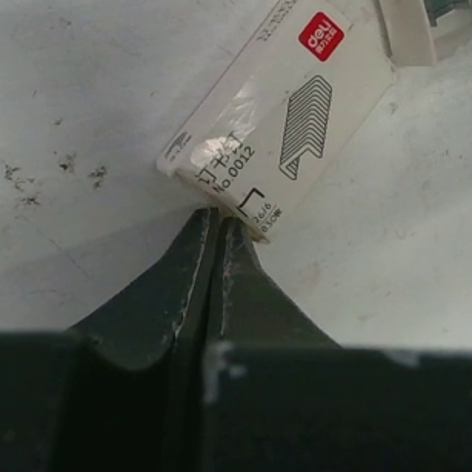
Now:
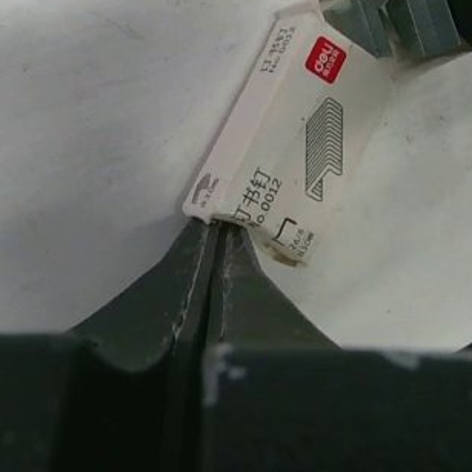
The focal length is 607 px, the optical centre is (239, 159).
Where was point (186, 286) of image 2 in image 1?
on the gripper
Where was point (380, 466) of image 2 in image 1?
on the gripper
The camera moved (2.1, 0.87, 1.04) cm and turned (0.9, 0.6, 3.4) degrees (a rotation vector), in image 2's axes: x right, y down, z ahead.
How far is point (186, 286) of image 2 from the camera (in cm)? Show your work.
In image 1: it moves with the camera, so can't triangulate
Estimated depth ~ 9.5 cm
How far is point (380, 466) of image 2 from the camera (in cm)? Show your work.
In image 1: it moves with the camera, so can't triangulate
Estimated depth ~ 2.9 cm
